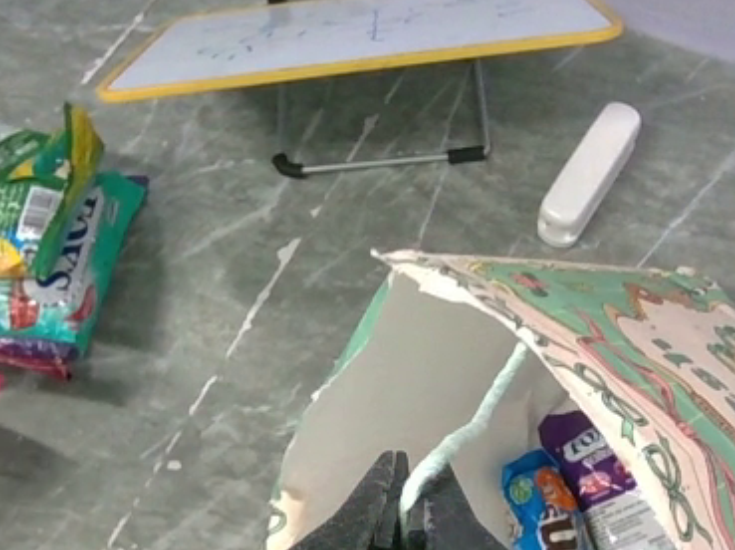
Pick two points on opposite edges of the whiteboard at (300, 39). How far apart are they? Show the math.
Actual size ≈ 29.7 cm
Edge pixels: (128, 61), (599, 2)
Apparent size = √((599 − 128)² + (61 − 2)²) = 475 px
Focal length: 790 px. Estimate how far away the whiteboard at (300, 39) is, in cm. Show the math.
Depth = focal length × actual size / apparent size = 790 × 29.7 / 475 = 49.4 cm
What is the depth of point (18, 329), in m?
0.470
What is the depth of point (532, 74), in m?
0.594
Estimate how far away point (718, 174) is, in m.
0.557
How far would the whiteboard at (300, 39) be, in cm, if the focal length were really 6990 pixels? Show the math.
Depth = focal length × actual size / apparent size = 6990 × 29.7 / 475 = 437.1 cm
